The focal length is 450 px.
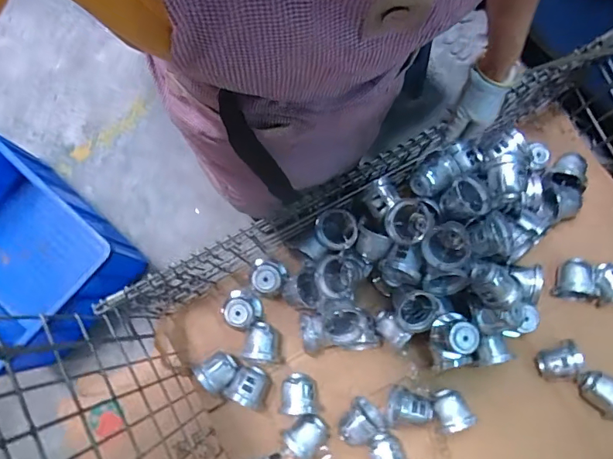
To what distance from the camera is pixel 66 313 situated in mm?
1018

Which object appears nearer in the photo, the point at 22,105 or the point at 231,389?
the point at 231,389

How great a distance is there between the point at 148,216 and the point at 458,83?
95.7 cm

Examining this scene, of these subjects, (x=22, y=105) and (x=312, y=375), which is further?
(x=22, y=105)

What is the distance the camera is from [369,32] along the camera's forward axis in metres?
0.286

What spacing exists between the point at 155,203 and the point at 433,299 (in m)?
0.832

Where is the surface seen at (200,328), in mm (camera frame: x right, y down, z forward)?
(-245, 228, 1043)

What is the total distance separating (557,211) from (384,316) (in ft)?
1.454

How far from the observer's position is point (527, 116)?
3.596ft

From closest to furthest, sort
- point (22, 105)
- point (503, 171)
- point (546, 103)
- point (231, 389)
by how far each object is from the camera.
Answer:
point (503, 171) < point (231, 389) < point (546, 103) < point (22, 105)

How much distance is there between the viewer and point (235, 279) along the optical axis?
1.063 metres

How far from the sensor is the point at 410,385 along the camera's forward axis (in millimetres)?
1033

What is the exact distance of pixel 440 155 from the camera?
37.21 inches

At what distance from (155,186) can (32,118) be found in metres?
0.432

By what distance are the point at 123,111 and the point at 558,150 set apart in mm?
1202

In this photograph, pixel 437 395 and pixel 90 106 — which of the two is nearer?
pixel 437 395

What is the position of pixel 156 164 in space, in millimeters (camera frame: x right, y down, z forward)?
(-448, -194, 1353)

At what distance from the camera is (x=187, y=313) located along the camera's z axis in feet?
3.453

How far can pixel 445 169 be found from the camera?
94.3cm

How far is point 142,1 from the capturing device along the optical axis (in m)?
0.242

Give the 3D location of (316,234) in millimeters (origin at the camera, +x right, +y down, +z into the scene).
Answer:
(23, 12, 1000)

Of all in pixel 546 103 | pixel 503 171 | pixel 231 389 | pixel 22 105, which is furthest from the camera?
pixel 22 105

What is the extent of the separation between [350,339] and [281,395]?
0.669 feet
